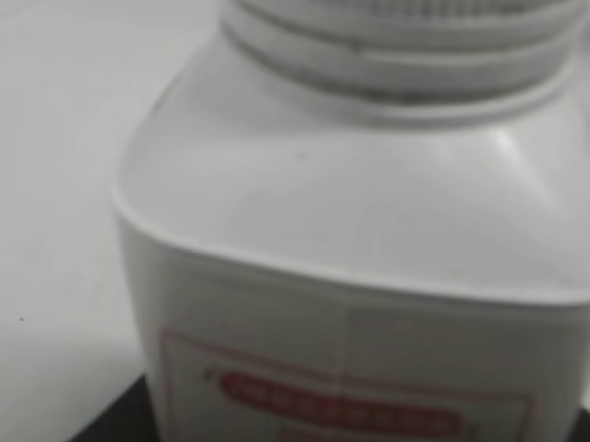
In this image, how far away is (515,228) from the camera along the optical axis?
204 millimetres

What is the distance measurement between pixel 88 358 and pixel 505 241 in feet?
0.405

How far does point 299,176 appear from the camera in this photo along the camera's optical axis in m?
0.217

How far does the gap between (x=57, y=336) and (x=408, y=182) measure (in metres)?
0.118

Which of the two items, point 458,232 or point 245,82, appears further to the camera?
point 245,82

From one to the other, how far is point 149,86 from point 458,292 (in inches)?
6.39

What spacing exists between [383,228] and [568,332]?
0.194 ft

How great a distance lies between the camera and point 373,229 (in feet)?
0.653

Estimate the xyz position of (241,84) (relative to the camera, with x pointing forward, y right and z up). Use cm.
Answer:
(27.0, -2.2, 5.7)

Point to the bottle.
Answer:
(364, 272)

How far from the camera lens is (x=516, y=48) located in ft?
1.080

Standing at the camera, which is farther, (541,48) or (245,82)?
(541,48)

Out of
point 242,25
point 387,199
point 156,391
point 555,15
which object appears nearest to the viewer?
point 156,391

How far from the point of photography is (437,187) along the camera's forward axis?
21.7cm

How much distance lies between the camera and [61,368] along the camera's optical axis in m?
0.161

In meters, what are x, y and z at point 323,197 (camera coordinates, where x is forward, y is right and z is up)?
(0.209, 0.009, 0.007)

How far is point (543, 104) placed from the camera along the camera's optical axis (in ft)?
0.950

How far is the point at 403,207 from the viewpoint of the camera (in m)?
0.208
